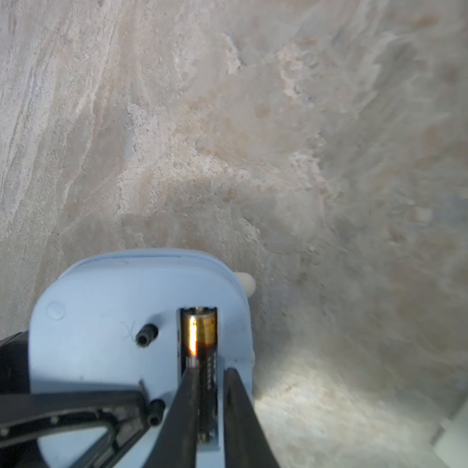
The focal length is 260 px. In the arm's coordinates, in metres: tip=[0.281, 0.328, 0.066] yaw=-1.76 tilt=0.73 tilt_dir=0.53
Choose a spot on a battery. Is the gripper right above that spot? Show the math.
Battery: at (206, 364)
Spot straight below the gripper: (244, 360)
Gap right in the picture: about -0.010 m
Gap up in the picture: about 0.001 m
Picture right, in the arm's axes = (cos(yaw), sin(yaw)) = (cos(-1.76), sin(-1.76)) = (-0.188, -0.982)
Picture up, in the arm's axes = (-sin(yaw), cos(yaw)) = (0.982, -0.188)
Move = gap right * picture right + gap up * picture up = -0.010 * (-0.188, -0.982) + 0.001 * (0.982, -0.188) = (0.003, 0.010) m
Target = tip + move = (0.281, 0.328) + (0.003, 0.010) = (0.284, 0.338) m
Length of the move = sqrt(0.003^2 + 0.010^2) = 0.010 m
Lined up (within 0.02 m)? 0.010 < 0.02, so yes
